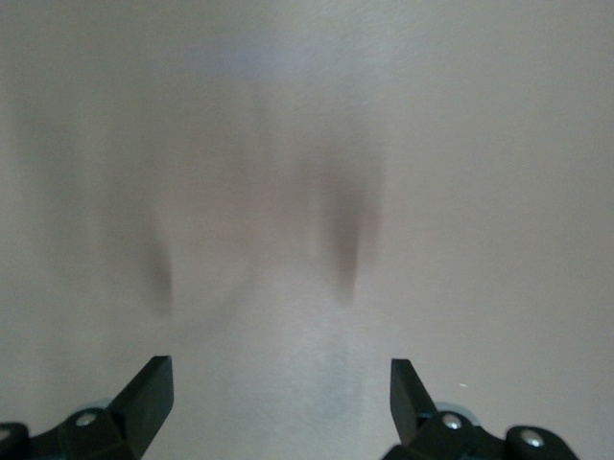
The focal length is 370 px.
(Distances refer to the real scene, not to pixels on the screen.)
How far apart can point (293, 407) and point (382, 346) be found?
5.7 cm

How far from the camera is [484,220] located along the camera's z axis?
0.187m

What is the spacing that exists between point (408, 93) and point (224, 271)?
119mm

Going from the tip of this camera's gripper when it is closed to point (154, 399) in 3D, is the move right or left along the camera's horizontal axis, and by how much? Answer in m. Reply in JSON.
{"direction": "left", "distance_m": 0.045}

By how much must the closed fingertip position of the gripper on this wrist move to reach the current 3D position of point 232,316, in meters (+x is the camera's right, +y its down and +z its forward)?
(-0.026, -0.018, 0.016)

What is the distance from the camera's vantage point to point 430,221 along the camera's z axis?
0.602 feet

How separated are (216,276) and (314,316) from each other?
0.170 ft

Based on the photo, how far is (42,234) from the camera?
6.36 inches

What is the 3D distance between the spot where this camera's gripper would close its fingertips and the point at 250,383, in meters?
0.035

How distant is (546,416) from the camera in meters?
0.215

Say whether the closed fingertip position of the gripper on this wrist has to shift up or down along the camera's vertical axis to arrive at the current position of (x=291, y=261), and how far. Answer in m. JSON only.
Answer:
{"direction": "up", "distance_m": 0.046}

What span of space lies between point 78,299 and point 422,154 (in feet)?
0.571

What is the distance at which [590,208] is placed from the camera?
0.633 ft

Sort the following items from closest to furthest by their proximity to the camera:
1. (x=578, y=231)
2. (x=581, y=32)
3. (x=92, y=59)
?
(x=92, y=59) → (x=581, y=32) → (x=578, y=231)

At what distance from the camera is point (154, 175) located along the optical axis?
0.534 ft

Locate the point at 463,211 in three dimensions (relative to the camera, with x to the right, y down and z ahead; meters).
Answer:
(0.077, -0.010, 0.185)

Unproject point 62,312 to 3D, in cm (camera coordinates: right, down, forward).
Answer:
(-11.3, 3.7, 16.9)

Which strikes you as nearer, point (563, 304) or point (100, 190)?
point (100, 190)

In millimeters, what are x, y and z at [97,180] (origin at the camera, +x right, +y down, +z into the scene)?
(-92, -22, 160)

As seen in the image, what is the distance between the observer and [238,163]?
16.6 centimetres

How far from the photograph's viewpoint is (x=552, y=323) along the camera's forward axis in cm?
20.4

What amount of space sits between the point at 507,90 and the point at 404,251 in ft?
0.299

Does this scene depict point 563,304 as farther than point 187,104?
Yes

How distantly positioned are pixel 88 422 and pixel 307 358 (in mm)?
106

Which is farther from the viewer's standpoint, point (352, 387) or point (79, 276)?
point (352, 387)

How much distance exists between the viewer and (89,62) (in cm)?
15.1

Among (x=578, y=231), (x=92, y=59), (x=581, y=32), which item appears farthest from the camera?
(x=578, y=231)
